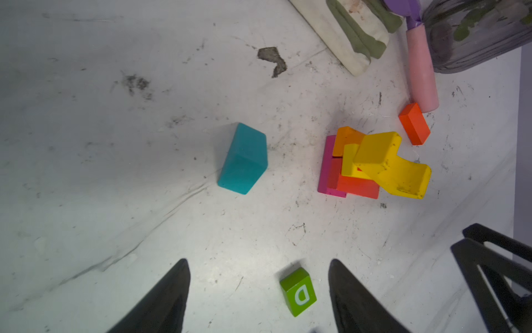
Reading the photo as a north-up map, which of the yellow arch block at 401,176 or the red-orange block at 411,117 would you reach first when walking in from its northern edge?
the red-orange block
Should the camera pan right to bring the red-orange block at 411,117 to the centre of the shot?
yes
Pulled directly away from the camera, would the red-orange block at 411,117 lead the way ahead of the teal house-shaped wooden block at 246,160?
yes
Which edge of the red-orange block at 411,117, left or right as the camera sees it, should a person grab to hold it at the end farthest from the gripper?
right
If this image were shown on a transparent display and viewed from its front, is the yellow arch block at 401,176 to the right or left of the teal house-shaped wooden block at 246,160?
right
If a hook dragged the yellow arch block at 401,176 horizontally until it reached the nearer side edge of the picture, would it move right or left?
right
